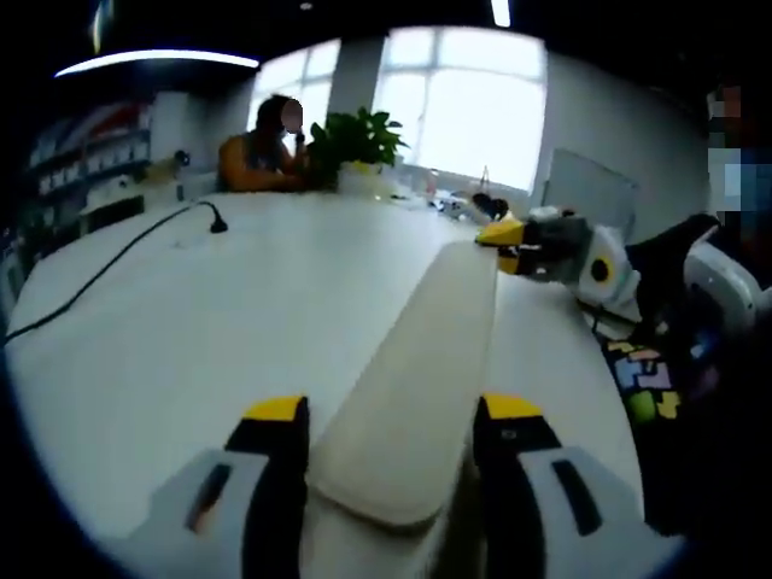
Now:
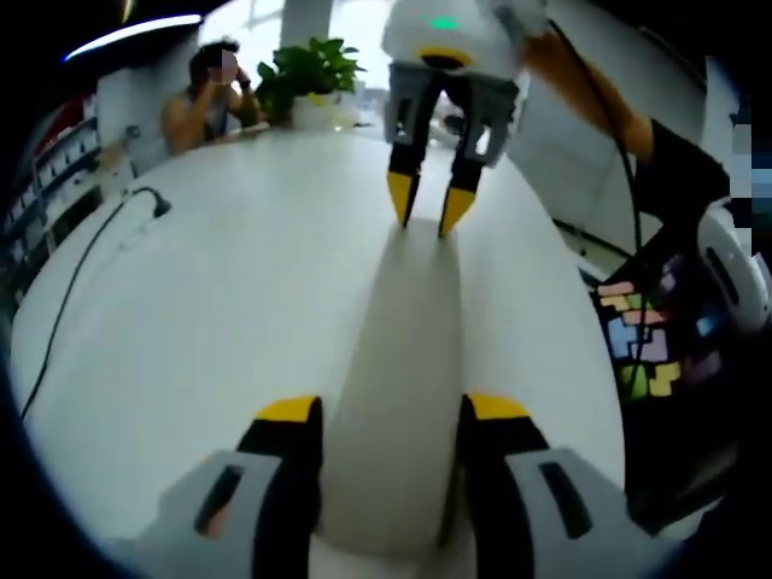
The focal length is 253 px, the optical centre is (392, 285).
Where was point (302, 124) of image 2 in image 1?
[346, 188]
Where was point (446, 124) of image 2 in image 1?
[475, 202]
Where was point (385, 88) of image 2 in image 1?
[420, 165]
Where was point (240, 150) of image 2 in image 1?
[289, 197]
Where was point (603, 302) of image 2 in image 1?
[611, 346]
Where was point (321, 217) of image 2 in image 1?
[364, 259]
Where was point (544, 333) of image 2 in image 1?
[552, 358]
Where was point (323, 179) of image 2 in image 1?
[365, 233]
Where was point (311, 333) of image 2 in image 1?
[351, 332]
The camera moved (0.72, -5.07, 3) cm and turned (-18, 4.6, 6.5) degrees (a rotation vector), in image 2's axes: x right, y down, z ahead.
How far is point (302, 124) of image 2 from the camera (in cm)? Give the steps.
Same point in image 1: (346, 188)
Lens distortion: too large to triangulate
Depth ~ 69.1 cm
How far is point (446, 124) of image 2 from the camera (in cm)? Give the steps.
Same point in image 1: (475, 202)
Lens distortion: too large to triangulate
Depth ~ 67.5 cm
